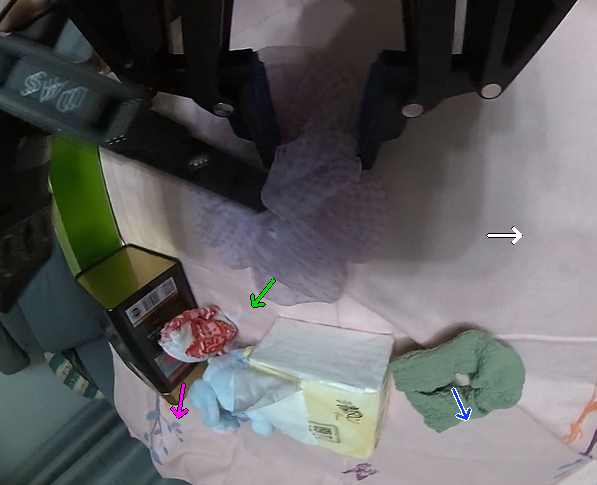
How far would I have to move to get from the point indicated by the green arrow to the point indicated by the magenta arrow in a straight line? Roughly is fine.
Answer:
about 512mm
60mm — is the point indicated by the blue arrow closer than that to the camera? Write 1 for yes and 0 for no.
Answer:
0
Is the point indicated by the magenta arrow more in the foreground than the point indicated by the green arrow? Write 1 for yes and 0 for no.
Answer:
0
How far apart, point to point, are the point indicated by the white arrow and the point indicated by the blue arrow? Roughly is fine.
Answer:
about 134mm
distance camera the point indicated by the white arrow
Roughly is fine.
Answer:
about 95mm
